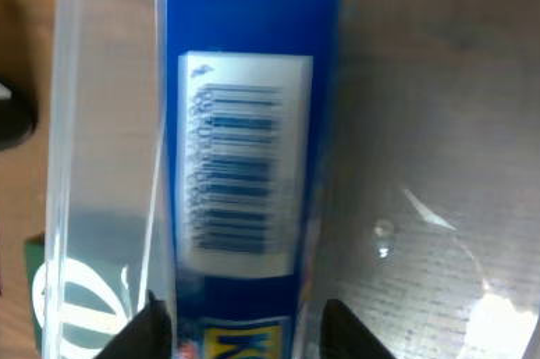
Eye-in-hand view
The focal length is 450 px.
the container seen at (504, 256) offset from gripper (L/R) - Right by 8.9 centimeters.
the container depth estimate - 15.5 centimeters.
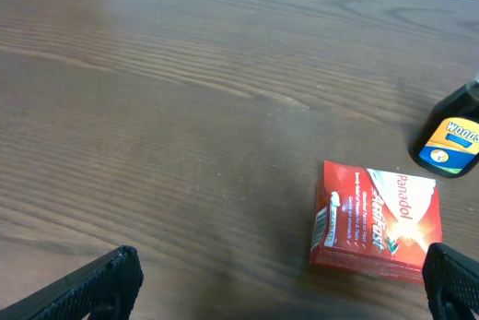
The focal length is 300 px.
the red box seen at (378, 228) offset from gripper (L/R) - Right by 6.8 centimeters.
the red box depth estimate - 19.4 centimeters.
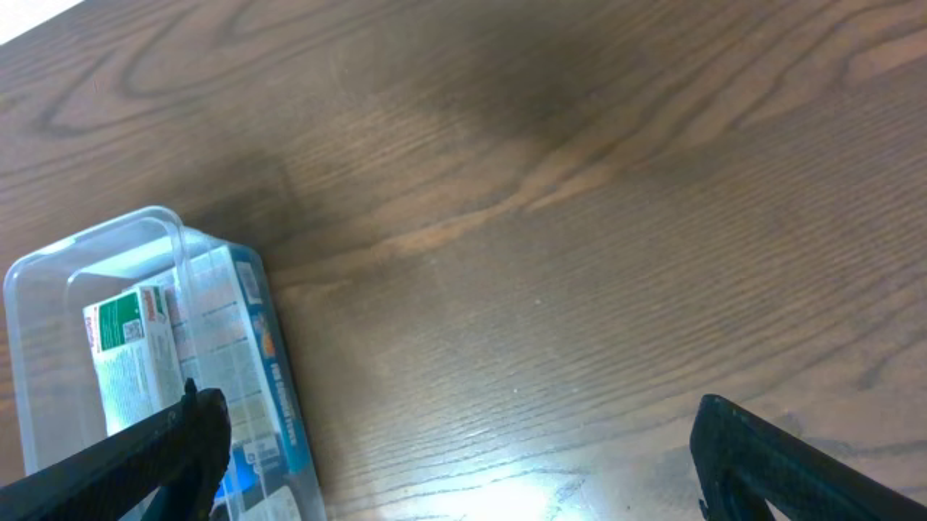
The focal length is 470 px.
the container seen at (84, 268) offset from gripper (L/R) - Left by 25.9 centimeters.
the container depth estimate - 32.0 centimeters.
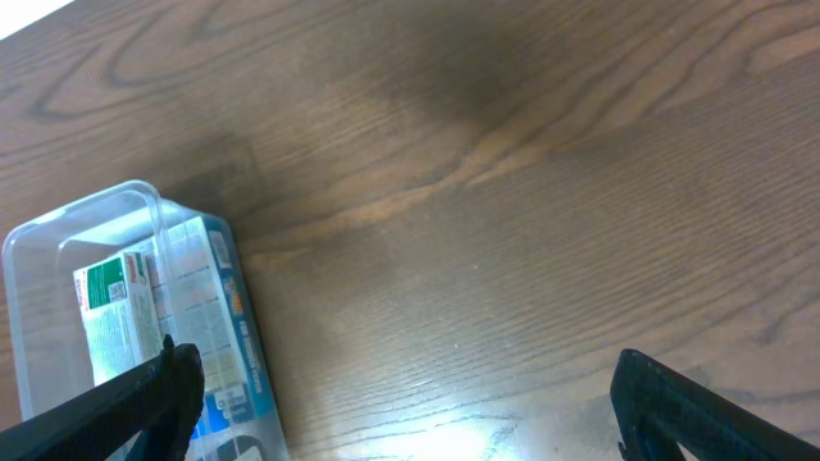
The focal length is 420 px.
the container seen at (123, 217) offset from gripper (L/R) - Left by 21.6 centimeters.
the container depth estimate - 31.3 centimeters.
